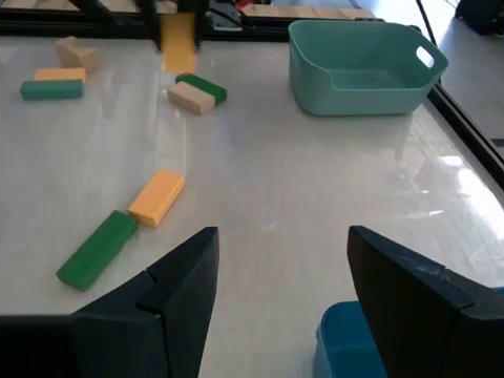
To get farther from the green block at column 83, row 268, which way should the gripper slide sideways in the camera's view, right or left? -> right
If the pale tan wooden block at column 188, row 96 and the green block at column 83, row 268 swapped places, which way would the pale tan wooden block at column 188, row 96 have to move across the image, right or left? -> left
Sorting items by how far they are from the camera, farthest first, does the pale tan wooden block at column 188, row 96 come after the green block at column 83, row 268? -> no
